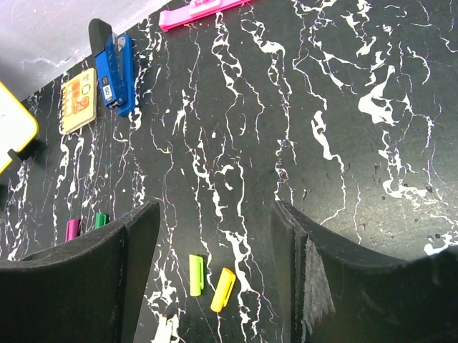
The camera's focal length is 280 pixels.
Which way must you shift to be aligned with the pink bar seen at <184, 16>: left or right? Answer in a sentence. Compared with the jaws, the pink bar seen at <184, 16> is off to the left.
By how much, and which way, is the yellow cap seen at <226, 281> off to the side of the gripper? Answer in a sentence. The left/right gap between the gripper fingers and the yellow cap seen at <226, 281> measures 0.2 inches to the right.
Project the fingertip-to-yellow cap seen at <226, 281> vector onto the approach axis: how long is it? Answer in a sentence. Measured along the approach axis, the fingertips are short of the yellow cap seen at <226, 281> by 0.5 inches.
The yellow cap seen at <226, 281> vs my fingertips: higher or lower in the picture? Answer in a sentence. In the picture, the yellow cap seen at <226, 281> appears lower than the fingertips.
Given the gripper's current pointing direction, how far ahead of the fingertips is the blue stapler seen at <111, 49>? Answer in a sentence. Along the tool axis, the blue stapler seen at <111, 49> sits beyond the tool tip by 13.1 inches.
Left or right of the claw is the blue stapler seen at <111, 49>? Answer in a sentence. Measured against the claw, the blue stapler seen at <111, 49> lies left.
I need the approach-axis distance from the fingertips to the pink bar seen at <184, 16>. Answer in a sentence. The approach-axis offset between the TCP and the pink bar seen at <184, 16> is 13.7 inches.
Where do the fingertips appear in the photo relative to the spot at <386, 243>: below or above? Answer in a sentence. In the photo, the fingertips are above the spot at <386, 243>.
